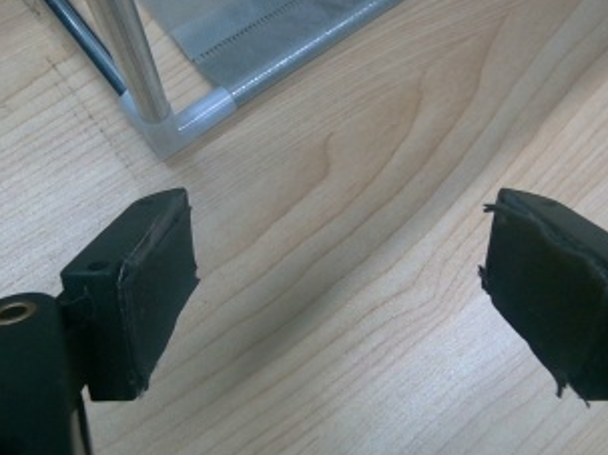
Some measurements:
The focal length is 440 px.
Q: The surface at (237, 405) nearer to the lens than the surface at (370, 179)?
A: Yes
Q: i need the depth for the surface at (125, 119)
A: 17.0 centimetres
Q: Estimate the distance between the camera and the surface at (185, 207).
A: 10.1 centimetres
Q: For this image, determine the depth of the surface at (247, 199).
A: 16.6 centimetres
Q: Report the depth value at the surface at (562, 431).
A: 15.5 centimetres
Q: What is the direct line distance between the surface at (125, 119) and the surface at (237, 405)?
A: 11.5 centimetres
